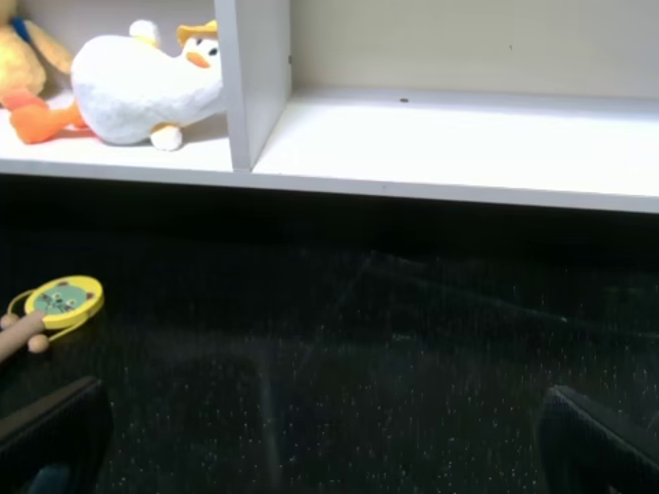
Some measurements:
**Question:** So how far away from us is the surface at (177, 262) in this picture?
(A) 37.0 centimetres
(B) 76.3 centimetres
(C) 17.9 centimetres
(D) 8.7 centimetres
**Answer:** (A) 37.0 centimetres

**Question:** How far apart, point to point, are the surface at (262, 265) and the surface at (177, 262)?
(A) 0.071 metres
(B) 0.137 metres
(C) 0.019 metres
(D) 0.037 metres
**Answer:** (A) 0.071 metres

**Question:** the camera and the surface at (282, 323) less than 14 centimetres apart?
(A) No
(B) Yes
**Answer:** (A) No

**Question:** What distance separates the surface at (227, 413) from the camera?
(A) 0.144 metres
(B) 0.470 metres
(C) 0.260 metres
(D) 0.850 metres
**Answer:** (C) 0.260 metres

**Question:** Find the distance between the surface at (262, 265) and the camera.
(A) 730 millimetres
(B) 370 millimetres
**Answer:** (B) 370 millimetres

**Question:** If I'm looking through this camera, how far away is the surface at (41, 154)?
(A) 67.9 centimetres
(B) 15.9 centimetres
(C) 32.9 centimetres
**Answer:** (C) 32.9 centimetres

